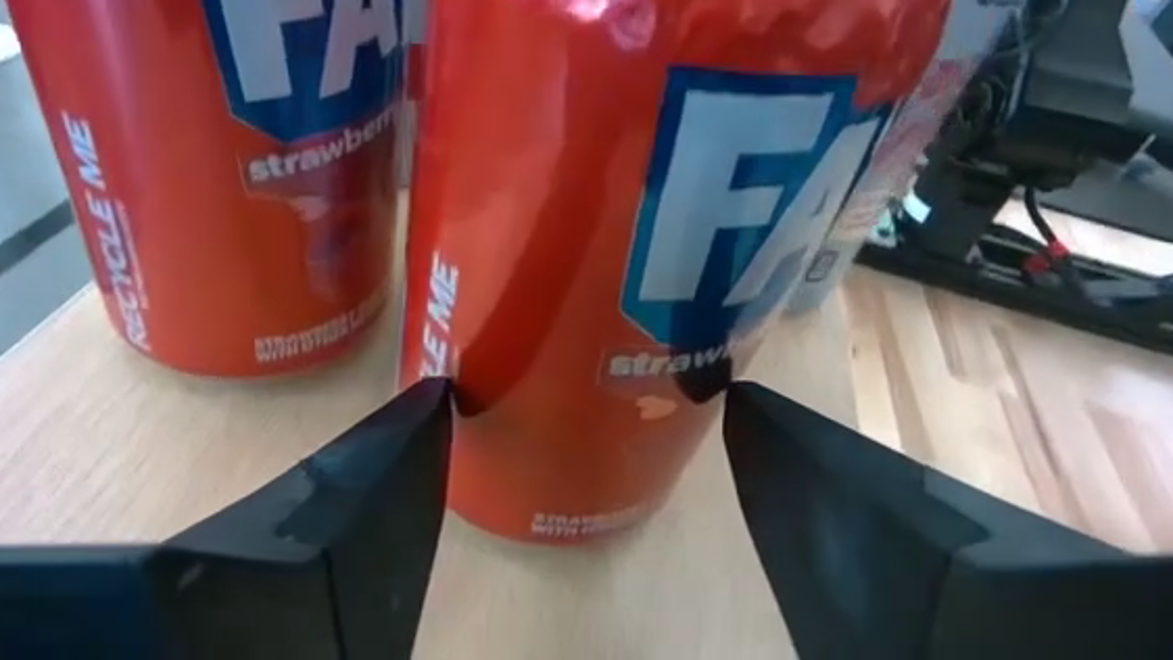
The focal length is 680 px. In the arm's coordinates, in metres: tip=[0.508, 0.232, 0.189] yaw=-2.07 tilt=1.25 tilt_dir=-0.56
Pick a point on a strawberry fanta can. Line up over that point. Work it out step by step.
Strawberry fanta can: at (666, 222)
Where the gripper would land: (548, 542)
Gap right in the picture ≈ -0.002 m
Gap up in the picture ≈ -0.013 m, after correcting for the viewing angle (in raw pixels, the point is above the landing spot)
Picture right, in the arm's axes = (cos(yaw), sin(yaw)) = (cos(-2.07), sin(-2.07)) = (-0.479, -0.878)
Picture up, in the arm's axes = (-sin(yaw), cos(yaw)) = (0.878, -0.479)
Move = gap right · picture right + gap up · picture up = -0.002 · (-0.479, -0.878) + (-0.013) · (0.878, -0.479) = (-0.010, 0.008) m
Goal = tip + move = (0.508, 0.232) + (-0.010, 0.008) = (0.498, 0.240) m
Length of the move = √((-0.010)² + 0.008²) = 0.013 m
Lined up to begin with (within 0.02 m)? 0.013 < 0.02, so yes
